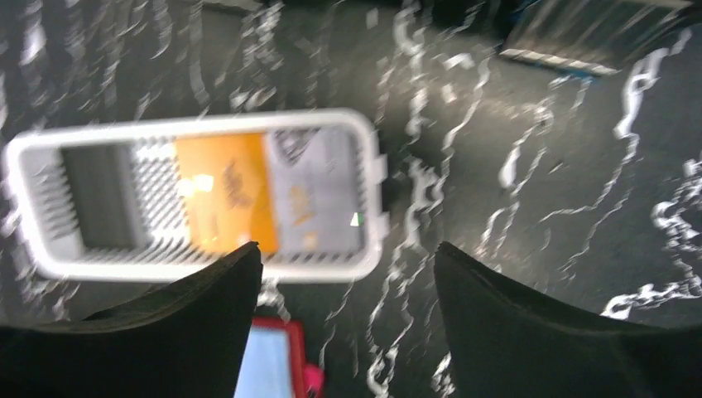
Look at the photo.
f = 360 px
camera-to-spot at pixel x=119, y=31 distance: 264 mm
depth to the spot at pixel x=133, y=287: 317 mm
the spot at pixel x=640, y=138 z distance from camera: 221 mm
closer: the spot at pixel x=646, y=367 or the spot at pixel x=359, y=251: The spot at pixel x=646, y=367
